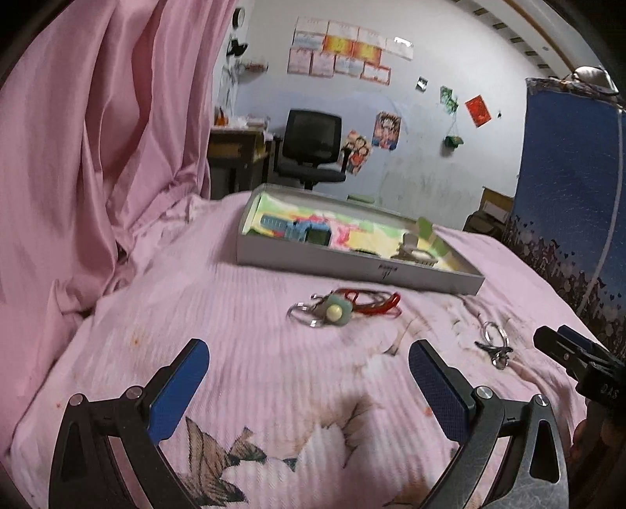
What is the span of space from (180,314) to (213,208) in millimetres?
302

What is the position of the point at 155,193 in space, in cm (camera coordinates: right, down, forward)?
(-48.3, -25.0, 61.5)

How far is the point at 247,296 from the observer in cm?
19.3

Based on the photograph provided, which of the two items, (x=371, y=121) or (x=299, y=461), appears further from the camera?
(x=371, y=121)

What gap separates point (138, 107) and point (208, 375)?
526mm

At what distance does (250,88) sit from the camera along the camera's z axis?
1.620m

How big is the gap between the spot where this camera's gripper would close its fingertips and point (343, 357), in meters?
0.030

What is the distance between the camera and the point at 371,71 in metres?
1.591

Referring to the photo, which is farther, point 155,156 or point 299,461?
point 155,156

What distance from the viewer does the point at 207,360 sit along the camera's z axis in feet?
0.334

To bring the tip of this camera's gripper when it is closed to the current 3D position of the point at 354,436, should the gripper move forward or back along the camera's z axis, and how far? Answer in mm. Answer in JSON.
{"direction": "back", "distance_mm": 34}

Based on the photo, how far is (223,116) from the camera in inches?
51.34

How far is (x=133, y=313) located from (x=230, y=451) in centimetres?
12.8

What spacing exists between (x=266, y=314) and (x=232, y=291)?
0.139 feet

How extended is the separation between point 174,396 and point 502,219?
1.885m

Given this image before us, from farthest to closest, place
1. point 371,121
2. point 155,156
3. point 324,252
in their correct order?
point 371,121
point 155,156
point 324,252

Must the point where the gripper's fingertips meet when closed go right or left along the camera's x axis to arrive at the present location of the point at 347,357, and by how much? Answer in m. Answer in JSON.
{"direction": "right", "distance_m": 0.024}

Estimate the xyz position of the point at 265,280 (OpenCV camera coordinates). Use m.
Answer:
(-0.041, 0.007, 0.222)

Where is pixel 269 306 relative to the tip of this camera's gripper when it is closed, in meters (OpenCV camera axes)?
(-0.031, -0.009, 0.054)

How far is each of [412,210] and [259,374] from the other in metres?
2.561

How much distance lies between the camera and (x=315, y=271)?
9.97 inches

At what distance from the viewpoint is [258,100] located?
1691 millimetres

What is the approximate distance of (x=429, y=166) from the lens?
2.080 meters

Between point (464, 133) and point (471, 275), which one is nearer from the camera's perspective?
point (471, 275)

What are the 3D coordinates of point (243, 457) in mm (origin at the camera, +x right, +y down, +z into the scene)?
(-29, 82, 81)

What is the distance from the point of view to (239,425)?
0.094m

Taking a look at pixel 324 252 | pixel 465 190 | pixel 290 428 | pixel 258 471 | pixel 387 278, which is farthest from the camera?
pixel 465 190
